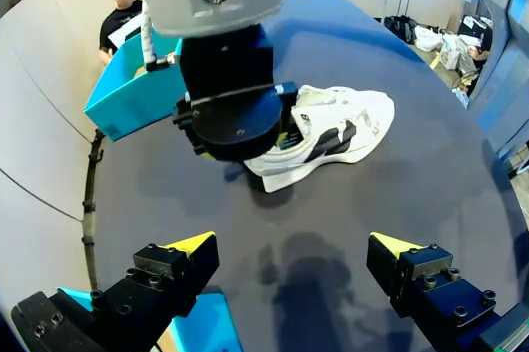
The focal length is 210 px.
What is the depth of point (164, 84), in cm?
37.8
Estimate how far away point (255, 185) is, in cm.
35.1
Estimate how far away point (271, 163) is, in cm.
29.1
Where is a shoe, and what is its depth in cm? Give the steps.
Position in the image: (339, 123)
Edges: (302, 87), (328, 162)
Apparent size = √((328 − 302)² + (162 − 87)²) = 79 px
Physical size ≈ 12.2 cm
Depth = focal length × physical size / apparent size = 210 × 12.2 / 79 = 32.4 cm
